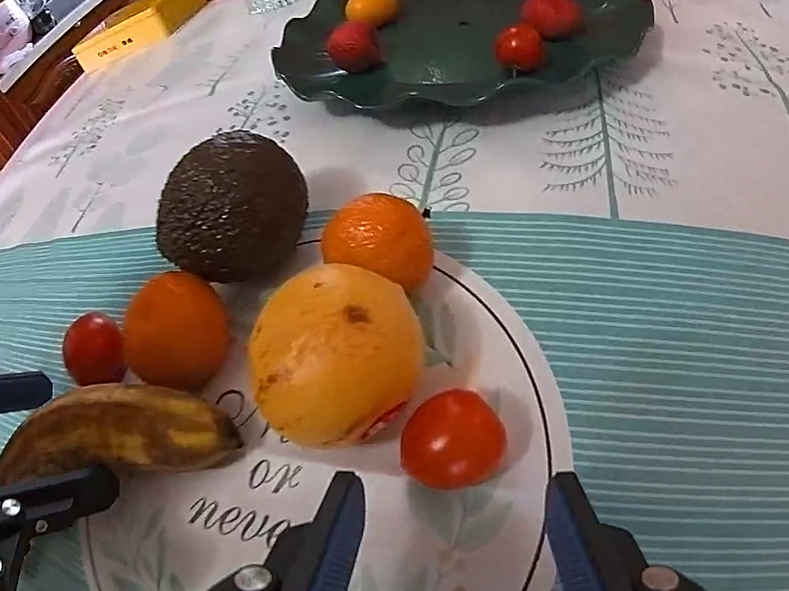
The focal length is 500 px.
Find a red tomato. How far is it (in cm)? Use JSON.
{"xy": [453, 438], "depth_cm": 13.2}
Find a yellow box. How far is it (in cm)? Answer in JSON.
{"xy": [137, 26], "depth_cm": 40.0}
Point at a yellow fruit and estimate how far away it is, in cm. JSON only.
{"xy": [336, 357], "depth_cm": 12.3}
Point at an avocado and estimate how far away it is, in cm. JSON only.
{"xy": [232, 205], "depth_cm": 15.9}
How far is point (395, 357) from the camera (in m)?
0.13
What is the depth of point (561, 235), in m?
0.19
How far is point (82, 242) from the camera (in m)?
0.25
